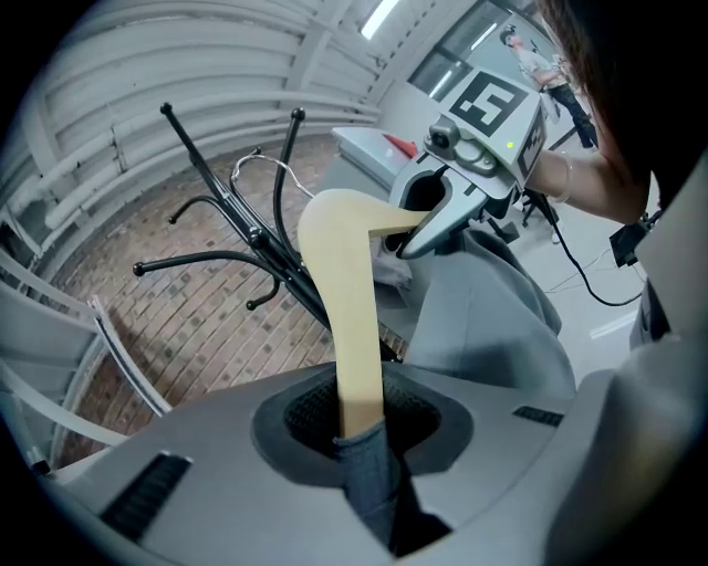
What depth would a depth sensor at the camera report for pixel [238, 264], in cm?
66.9 centimetres.
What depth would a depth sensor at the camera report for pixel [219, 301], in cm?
57.1 centimetres.
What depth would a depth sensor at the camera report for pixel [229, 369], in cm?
49.5 centimetres.
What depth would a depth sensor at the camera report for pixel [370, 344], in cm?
8.9 centimetres.
